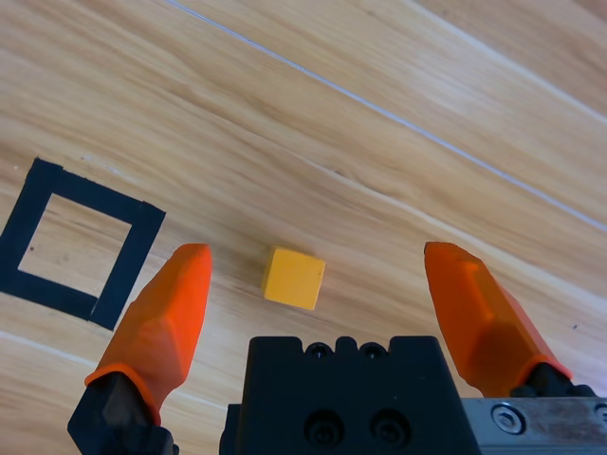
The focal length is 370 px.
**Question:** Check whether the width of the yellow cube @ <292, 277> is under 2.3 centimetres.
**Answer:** No.

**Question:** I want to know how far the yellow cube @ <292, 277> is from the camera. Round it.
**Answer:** Approx. 0.27 metres.

